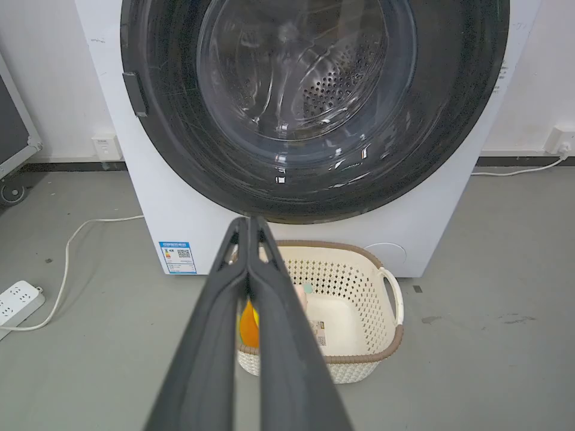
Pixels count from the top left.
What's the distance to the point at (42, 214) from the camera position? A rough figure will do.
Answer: ~36 in
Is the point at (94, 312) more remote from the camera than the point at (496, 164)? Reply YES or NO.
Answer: NO
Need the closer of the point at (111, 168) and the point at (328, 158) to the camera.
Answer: the point at (328, 158)
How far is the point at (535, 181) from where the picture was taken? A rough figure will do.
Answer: ~42 in
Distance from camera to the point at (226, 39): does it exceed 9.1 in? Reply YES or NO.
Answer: YES
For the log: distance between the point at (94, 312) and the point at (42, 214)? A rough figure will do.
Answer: ~22 in
